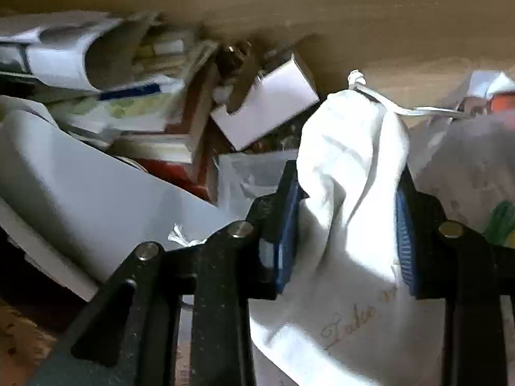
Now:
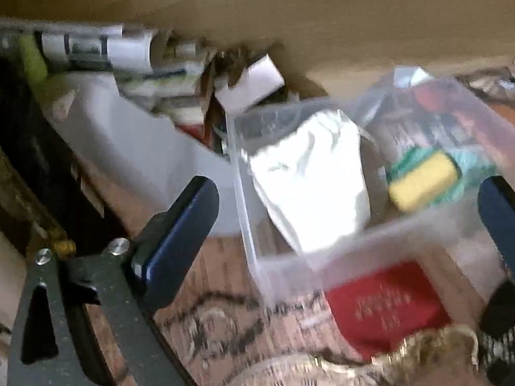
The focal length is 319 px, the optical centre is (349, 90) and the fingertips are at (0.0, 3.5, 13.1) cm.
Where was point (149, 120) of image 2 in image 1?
[104, 163]
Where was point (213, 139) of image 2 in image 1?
[211, 181]
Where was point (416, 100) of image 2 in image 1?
[496, 120]
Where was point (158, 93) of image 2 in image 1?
[112, 126]
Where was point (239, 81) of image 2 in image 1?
[248, 97]
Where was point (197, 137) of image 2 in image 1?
[184, 180]
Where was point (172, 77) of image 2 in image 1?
[136, 96]
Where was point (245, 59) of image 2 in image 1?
[258, 60]
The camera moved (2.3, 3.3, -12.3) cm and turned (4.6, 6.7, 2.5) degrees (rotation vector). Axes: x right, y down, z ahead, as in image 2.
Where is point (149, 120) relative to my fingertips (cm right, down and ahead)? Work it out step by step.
In image 1: (104, 163)
Lens distortion: too large to triangulate
Estimated depth ≈ 24.2 cm
Right of the camera ≈ -17.8 cm
Down from the camera ≈ 2.6 cm
From the fingertips = (right, down, depth) − fingertips = (-17.8, 2.6, 24.2) − (0.0, 3.5, 13.1) = (-17.8, -0.9, 11.1) cm
If I closed now, would that point be between the fingertips? no
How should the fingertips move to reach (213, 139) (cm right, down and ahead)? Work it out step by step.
In image 1: (211, 181)
Lens distortion: significant, but it mostly cancels in the depth
Without the rotation = (211, 181) rotated by (-4.6, -6.7, -2.5) degrees = (164, 223)
Shift in y = 223 − 139 = 84 px
Pixels from centre = 223 − 90 = 133 px
Depth = (focal length × move down − pixels from centre × move ahead) / shift = (319 × 3.3 − 133 × (-12.3)) / 84 = (1052.7 − (-1635.9)) / 84 = 2688.6 / 84 = 32.0 cm
Right of the camera ≈ -14.7 cm
Down from the camera ≈ 5.3 cm
From the fingertips = (right, down, depth) − fingertips = (-14.7, 5.3, 32.0) − (0.0, 3.5, 13.1) = (-14.7, 1.8, 18.9) cm
If I closed now, would that point be between the fingertips? no
